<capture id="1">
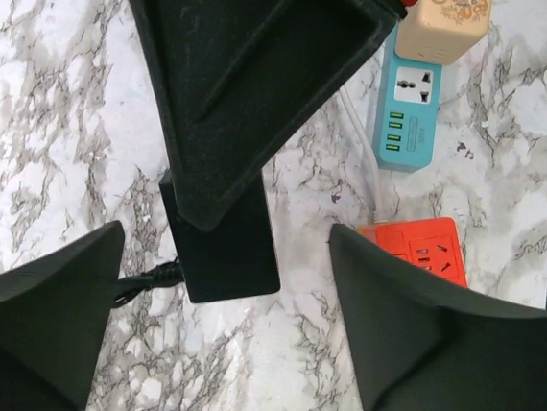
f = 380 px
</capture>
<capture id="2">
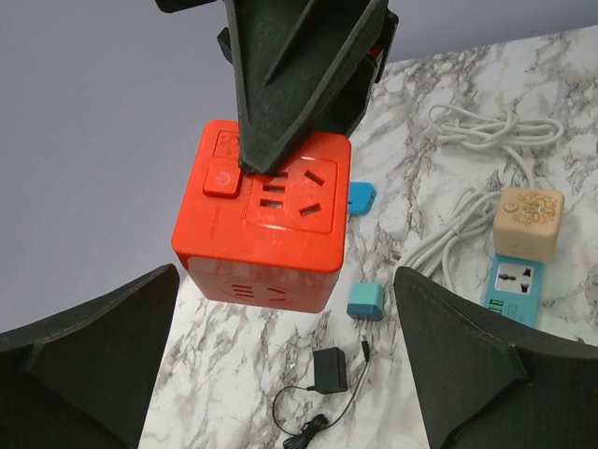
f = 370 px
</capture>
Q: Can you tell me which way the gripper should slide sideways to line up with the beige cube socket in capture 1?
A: right
